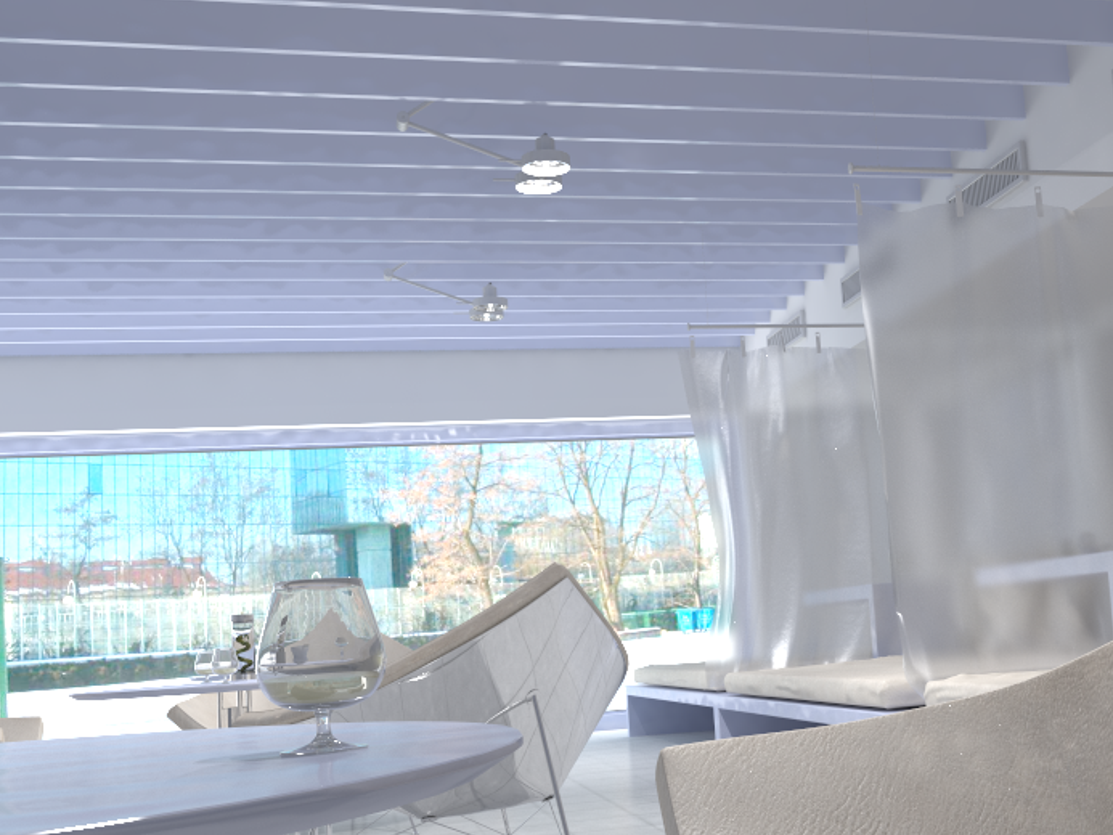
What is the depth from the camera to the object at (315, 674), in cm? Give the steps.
Opposite edges: (319, 579), (319, 754)
True span parallel to the image plane ~ 9.5 cm
Span in the image = 754 - 579 = 175 px
Focal length ~ 1420 px
Depth = focal length * true span / span in the image = 1420 * 9.5 / 175 = 77.1 cm
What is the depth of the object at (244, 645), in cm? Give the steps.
Opposite edges: (243, 613), (243, 678)
True span parallel to the image plane ~ 18.1 cm
Span in the image = 678 - 613 = 65 px
Depth = focal length * true span / span in the image = 1420 * 18.1 / 65 = 395.4 cm
